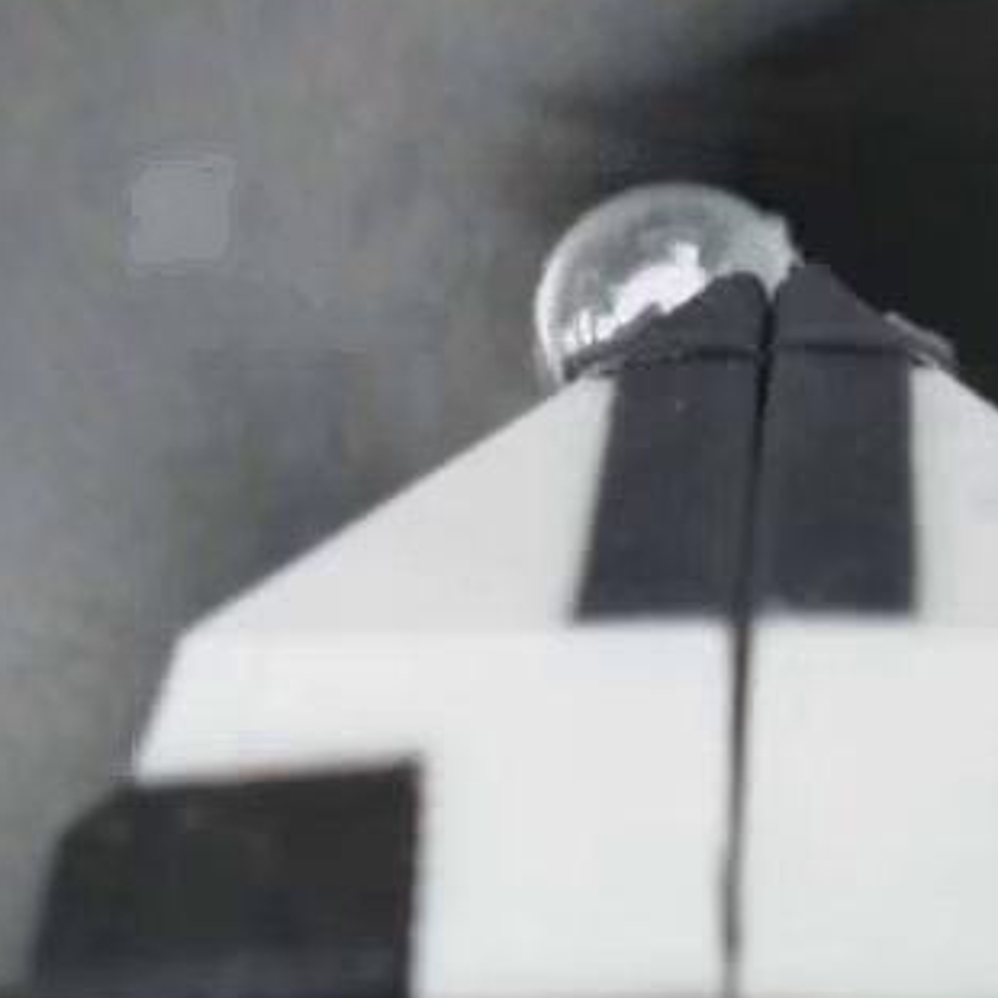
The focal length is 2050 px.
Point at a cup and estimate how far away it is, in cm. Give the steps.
Pixel: (642, 259)
Opposite edges: (531, 313), (765, 212)
Apparent size = sqrt((765 - 531)^2 + (313 - 212)^2) = 255 px
Real size: about 4.7 cm
Distance from the camera = focal length * real size / apparent size = 2050 * 4.7 / 255 = 37.8 cm
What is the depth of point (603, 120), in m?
0.40
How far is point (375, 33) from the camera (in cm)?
41.0
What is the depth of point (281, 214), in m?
0.39
